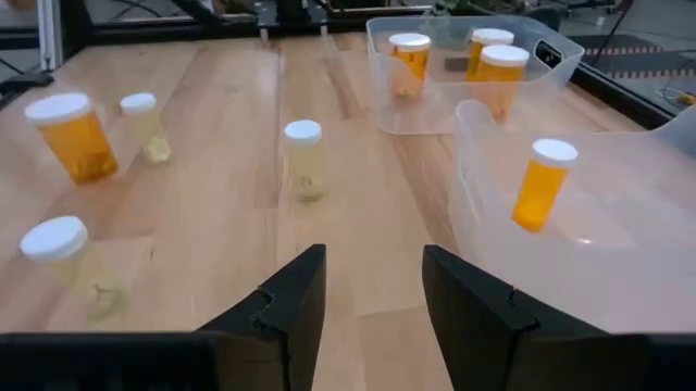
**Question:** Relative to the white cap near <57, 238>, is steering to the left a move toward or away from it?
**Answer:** Toward.

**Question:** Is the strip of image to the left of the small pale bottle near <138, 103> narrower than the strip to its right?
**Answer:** Yes.

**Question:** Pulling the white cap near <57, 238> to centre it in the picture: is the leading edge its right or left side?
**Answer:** Right.

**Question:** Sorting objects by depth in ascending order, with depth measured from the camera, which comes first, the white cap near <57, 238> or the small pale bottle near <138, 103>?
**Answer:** The white cap.

